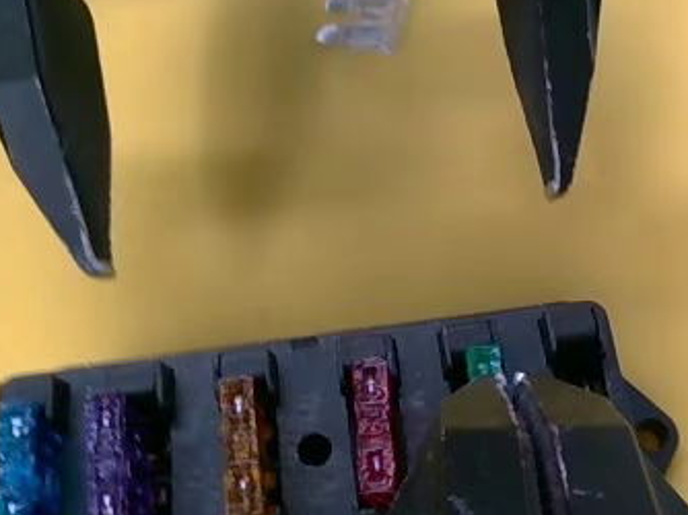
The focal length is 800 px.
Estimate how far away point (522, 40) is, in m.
0.14
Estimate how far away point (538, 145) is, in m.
0.13
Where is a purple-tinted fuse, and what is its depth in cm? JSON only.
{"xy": [122, 495], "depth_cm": 11.2}
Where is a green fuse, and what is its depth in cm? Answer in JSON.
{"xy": [478, 357], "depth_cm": 12.0}
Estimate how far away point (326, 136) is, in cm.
16.6
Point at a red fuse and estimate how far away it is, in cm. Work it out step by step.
Pixel: (369, 375)
Endpoints: (372, 359), (380, 509)
Apparent size = √((380 − 372)² + (509 − 359)²) = 150 px
Real size ≈ 2.2 cm
Depth = focal length × real size / apparent size = 800 × 2.2 / 150 = 11.7 cm
